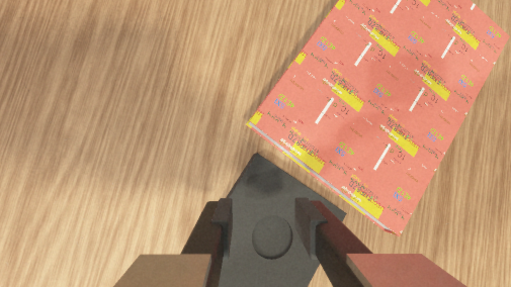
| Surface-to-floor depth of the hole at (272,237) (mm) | 4 |
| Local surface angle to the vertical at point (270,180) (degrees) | 90 |
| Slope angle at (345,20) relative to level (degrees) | 0 |
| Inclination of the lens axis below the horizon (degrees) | 75 |
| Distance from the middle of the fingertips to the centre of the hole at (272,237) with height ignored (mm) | 33 |
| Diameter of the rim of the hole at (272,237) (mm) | 34 |
